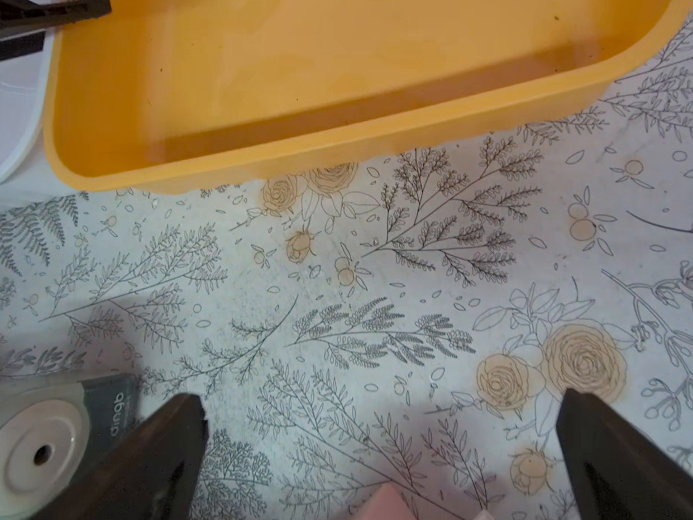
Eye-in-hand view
- the yellow box at 339,19 left-right offset from the fingertips (metres): left by 0.032
- depth to the yellow box at 339,19 (metres): 0.279
- required vertical gripper shift to the yellow box at 339,19, wrist frame (metres): up by 0.078
